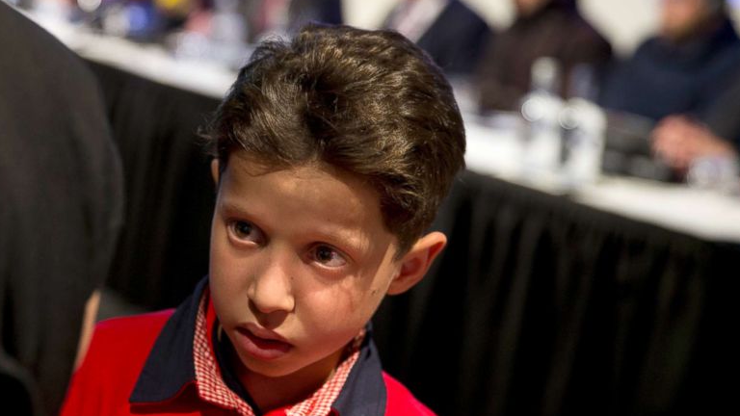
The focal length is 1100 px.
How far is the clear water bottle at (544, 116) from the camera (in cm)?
352.5
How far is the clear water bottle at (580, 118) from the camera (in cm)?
343.6
